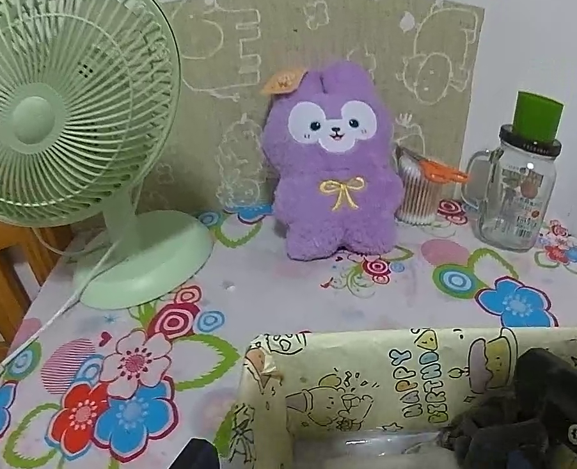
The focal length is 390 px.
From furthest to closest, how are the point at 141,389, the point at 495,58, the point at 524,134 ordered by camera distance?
the point at 495,58 → the point at 524,134 → the point at 141,389

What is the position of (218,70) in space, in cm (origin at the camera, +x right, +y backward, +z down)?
(-9.0, -44.9, -20.3)

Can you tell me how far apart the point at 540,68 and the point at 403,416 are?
50.1cm

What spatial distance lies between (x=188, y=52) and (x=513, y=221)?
429 mm

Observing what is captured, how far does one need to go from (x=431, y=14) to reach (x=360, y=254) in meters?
0.316

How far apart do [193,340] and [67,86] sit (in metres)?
0.235

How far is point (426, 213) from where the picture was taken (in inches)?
18.39

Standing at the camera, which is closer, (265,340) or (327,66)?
(265,340)

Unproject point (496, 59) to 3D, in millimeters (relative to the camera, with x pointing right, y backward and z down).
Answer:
(254, -436, -251)

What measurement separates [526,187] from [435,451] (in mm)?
315

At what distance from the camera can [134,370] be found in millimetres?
306

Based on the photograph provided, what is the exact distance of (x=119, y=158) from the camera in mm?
289

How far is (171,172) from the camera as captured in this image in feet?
1.677

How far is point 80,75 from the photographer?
0.235 metres

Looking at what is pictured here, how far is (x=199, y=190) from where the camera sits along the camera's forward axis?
0.528m

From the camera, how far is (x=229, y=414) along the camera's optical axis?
0.261m

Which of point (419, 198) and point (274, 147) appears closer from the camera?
point (274, 147)

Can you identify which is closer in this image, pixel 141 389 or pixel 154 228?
pixel 141 389

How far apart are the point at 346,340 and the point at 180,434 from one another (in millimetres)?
154

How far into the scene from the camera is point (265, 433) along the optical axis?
0.550ft

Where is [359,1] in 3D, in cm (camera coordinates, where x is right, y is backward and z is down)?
(6.7, -40.8, -28.5)

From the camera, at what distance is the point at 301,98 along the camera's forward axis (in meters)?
0.410

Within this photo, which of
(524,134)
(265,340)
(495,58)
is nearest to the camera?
(265,340)
